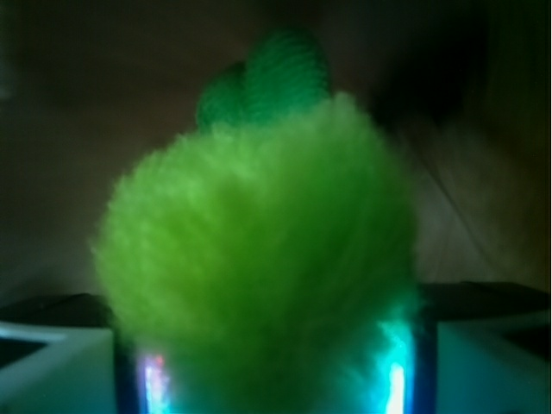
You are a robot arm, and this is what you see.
Along the camera's viewing axis, pixel (450, 169) is 95 mm out.
Along the camera's viewing axis, pixel (422, 122) is 95 mm out.
Along the camera's viewing axis, pixel (480, 185) is 91 mm out.
Along the camera's viewing axis, pixel (550, 209) is 79 mm out.
Along the camera's viewing axis, pixel (451, 119) is 89 mm out.
